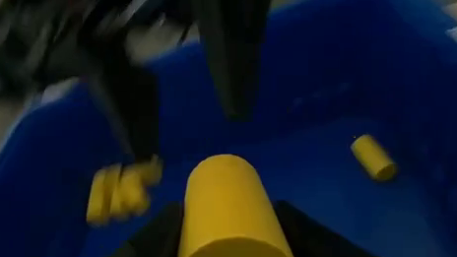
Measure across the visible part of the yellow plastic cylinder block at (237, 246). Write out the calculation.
Physical span ≈ 2.6 cm
Endpoints: (180, 240), (291, 252)
Span in the image = √((291 − 180)² + (252 − 240)²) = 112 px
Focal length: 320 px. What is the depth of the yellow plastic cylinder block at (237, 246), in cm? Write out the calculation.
Distance from the camera = focal length × physical span / span in the image = 320 × 2.6 / 112 = 7.4 cm
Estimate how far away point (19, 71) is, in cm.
330.7
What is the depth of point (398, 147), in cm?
40.8
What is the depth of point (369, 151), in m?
0.408
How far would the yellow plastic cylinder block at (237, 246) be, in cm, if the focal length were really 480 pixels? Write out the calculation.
Distance from the camera = focal length × physical span / span in the image = 480 × 2.6 / 112 = 11.1 cm
